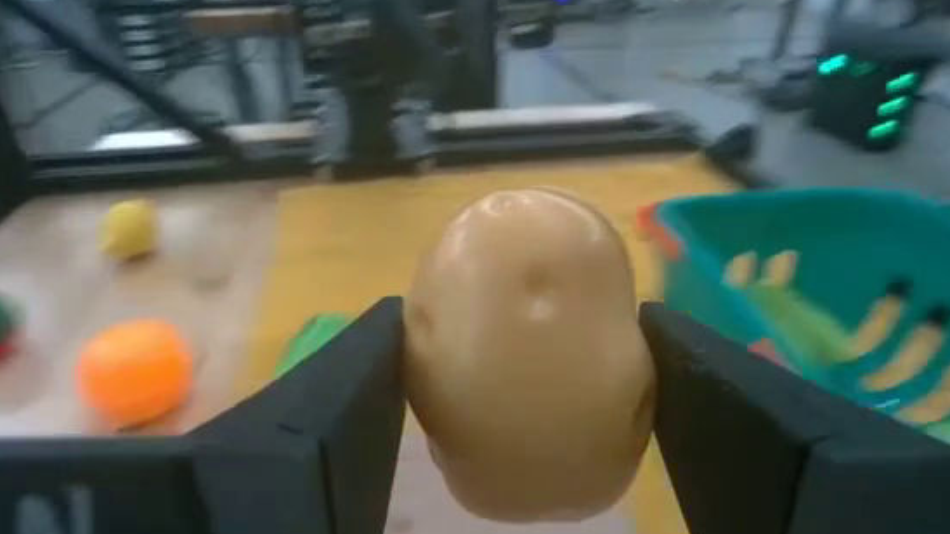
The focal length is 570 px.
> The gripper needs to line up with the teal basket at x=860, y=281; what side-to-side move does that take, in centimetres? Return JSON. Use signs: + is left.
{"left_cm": -23.0}
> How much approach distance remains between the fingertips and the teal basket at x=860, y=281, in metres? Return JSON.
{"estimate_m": 0.218}
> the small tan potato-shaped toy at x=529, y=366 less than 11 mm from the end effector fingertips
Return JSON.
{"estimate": false}
